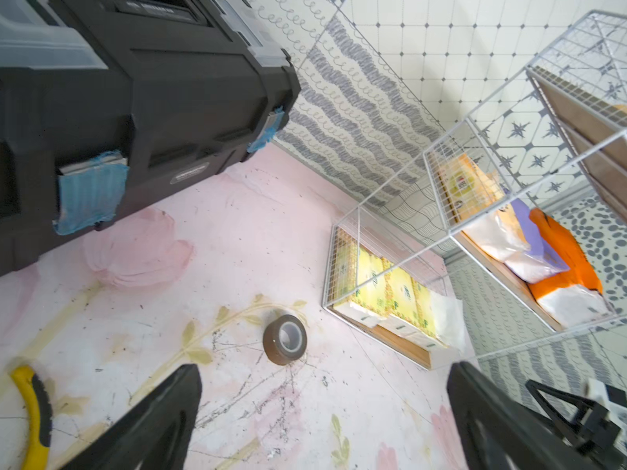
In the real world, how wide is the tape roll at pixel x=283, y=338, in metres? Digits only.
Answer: 0.060
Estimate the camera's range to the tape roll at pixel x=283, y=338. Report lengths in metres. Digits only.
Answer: 0.353
